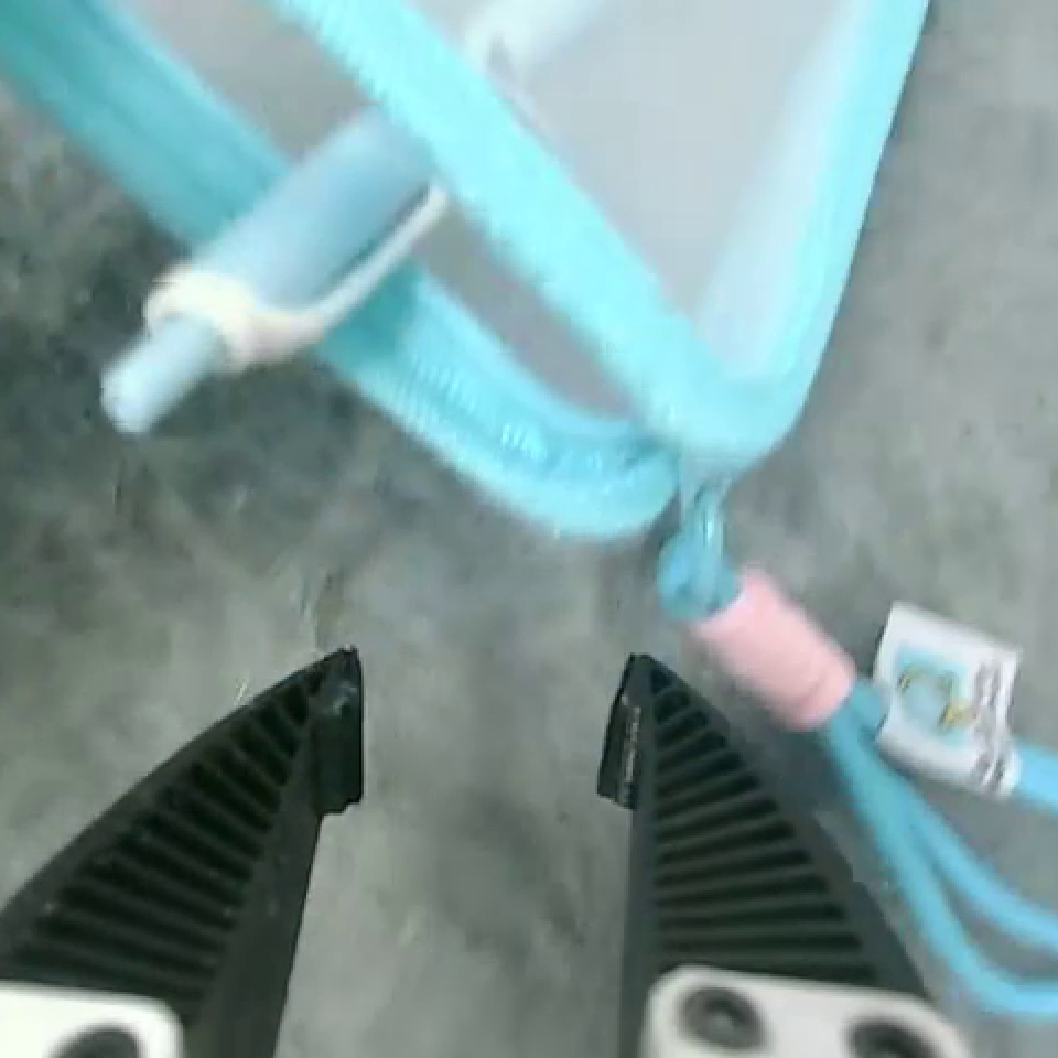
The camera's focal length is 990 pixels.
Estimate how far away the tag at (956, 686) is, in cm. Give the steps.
Physical size ≈ 3.1 cm
Edge pixels: (927, 774), (976, 628)
Apparent size = √((976 − 927)² + (774 − 628)²) = 154 px
Distance from the camera = focal length × physical size / apparent size = 990 × 3.1 / 154 = 19.9 cm
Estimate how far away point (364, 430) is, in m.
0.18
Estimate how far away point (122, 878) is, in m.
0.09
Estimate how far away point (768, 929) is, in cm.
8.4
